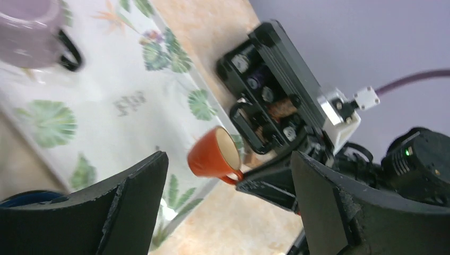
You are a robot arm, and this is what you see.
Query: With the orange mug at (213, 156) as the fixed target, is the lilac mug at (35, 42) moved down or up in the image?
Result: down
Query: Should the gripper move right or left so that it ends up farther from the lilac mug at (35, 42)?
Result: right
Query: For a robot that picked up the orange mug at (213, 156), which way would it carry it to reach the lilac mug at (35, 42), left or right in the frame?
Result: left
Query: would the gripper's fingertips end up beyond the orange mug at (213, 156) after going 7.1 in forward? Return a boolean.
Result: true
